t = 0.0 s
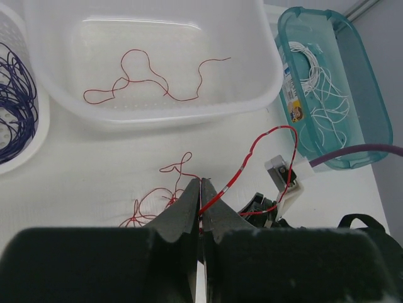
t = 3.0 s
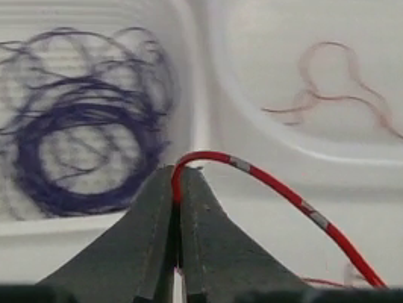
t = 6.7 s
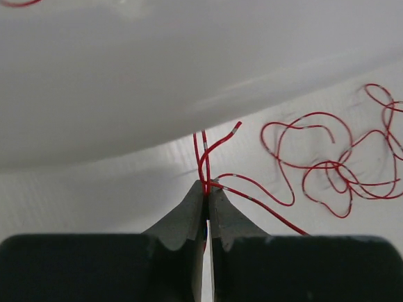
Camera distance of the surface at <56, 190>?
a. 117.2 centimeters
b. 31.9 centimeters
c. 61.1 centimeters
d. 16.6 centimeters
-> d.
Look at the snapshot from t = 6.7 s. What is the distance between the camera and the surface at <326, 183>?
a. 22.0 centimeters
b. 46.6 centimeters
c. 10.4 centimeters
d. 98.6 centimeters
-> a.
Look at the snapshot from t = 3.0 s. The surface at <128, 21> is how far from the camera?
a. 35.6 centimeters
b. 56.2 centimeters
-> b.
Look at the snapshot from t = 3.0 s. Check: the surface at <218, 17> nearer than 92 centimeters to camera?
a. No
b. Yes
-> b.
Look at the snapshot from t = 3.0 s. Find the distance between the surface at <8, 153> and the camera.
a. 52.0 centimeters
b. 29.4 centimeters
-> a.
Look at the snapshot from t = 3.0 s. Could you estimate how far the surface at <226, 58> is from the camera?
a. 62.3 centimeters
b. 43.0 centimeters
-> b.
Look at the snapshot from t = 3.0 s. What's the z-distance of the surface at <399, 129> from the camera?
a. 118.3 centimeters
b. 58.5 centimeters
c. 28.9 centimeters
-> b.
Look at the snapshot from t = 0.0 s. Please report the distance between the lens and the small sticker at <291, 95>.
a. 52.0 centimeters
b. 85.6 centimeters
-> a.
